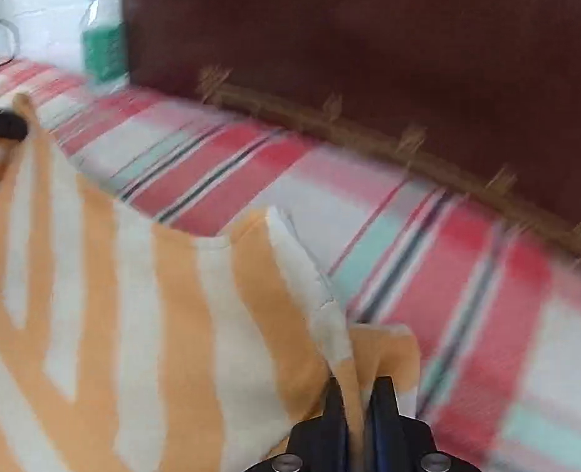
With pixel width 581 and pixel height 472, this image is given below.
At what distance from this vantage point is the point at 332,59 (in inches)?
12.18

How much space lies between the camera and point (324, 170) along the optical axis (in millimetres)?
320

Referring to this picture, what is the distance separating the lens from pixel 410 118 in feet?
0.98

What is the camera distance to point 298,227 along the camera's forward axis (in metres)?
0.27

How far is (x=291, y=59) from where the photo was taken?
0.33 meters

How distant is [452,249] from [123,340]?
0.707ft

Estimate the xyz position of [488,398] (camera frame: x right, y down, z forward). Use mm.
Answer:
(105, 87, 175)

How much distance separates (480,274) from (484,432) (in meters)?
0.11

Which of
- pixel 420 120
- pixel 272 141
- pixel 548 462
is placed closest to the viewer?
pixel 548 462

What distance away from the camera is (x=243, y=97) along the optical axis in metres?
0.39

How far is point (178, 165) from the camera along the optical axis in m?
0.33

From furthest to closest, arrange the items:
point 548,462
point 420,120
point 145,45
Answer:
point 145,45 > point 420,120 > point 548,462

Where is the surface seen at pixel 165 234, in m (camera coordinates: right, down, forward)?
(-0.073, -0.002, 0.218)

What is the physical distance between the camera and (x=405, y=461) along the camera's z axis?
0.242 ft

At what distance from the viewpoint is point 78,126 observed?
1.312 feet

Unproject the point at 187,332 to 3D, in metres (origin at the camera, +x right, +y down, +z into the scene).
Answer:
(-0.049, 0.043, 0.174)

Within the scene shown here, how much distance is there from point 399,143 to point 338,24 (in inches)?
4.57

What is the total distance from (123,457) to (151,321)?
67mm

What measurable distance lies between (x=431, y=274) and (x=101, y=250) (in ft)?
0.67

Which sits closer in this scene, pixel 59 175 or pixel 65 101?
pixel 59 175

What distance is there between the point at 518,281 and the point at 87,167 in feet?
1.24

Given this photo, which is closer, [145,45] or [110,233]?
[110,233]

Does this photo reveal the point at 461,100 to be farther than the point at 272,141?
No
